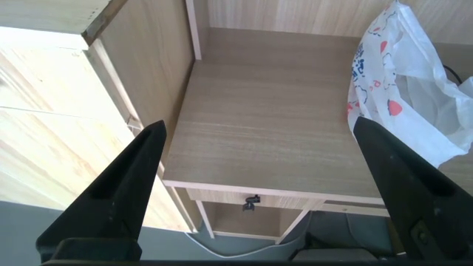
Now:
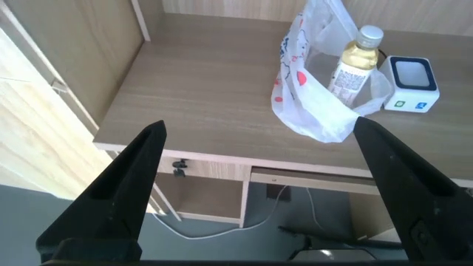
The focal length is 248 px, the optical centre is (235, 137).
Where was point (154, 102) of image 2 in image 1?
[220, 131]
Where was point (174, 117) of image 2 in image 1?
[244, 148]
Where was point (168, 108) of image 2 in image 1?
[237, 137]
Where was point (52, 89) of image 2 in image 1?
[127, 126]
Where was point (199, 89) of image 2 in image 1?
[264, 114]
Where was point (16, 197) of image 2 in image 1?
[39, 216]
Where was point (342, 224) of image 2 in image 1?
[380, 239]
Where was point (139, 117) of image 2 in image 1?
[207, 149]
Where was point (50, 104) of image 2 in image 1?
[117, 140]
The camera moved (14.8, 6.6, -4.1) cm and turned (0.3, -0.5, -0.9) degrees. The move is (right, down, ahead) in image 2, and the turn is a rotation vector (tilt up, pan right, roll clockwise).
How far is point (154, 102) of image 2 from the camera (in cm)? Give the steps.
Match in image 1: (220, 131)
Lens distortion: small
Corrected for the turn = (220, 131) rotated by (-0.3, 0.5, 0.9) degrees = (222, 132)
Disparity in x = 222 − 154 = 68 px
Pixels from centre = 222 − 235 = -13 px
Depth = (focal length × move right − pixels from centre × move ahead) ÷ disparity = (248 × 14.8 − (-13) × (-4.1)) ÷ 68 = (3670.4 − 53.3) ÷ 68 = 3617.1 ÷ 68 = 53.2 cm
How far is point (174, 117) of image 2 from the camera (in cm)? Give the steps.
Match in image 1: (244, 148)
Lens distortion: small
Corrected for the turn = (244, 148) rotated by (-0.3, 0.5, 0.9) degrees = (246, 149)
Disparity in x = 246 − 174 = 72 px
Pixels from centre = 246 − 235 = 11 px
Depth = (focal length × move right − pixels from centre × move ahead) ÷ disparity = (248 × 14.8 − 11 × (-4.1)) ÷ 72 = (3670.4 − (-45.1)) ÷ 72 = 3715.5 ÷ 72 = 51.6 cm
